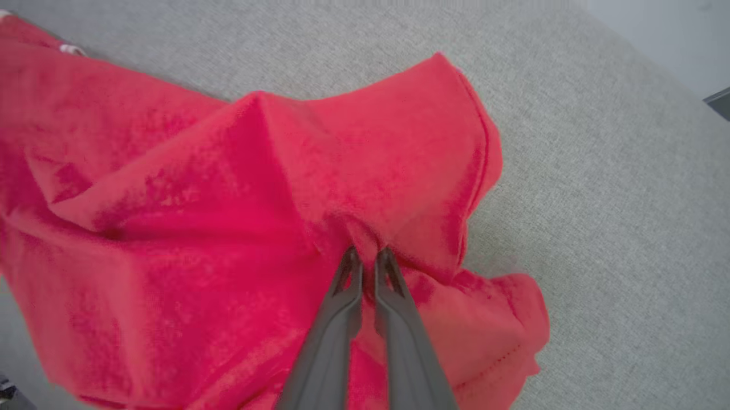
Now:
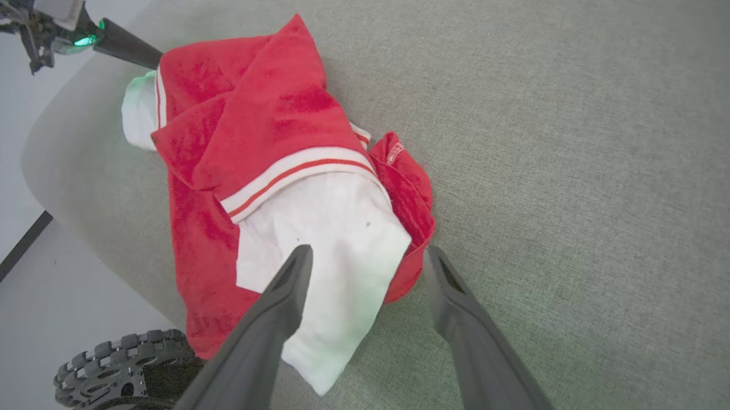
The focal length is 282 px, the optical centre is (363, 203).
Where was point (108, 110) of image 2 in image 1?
out of view
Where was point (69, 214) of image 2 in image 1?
out of view
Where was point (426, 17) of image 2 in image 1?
[299, 76]
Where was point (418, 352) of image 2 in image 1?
out of view
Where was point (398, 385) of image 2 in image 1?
out of view
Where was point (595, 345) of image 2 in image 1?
out of view
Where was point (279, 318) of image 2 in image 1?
on the gripper
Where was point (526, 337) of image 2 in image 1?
out of view
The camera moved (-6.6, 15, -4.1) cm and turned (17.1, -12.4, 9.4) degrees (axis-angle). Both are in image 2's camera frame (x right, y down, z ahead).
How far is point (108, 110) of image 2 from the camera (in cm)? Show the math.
Same point in image 1: out of view, so can't triangulate
Depth: about 33.0 cm
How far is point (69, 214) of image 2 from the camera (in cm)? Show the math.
Same point in image 1: out of view, so can't triangulate
Depth: about 29.1 cm
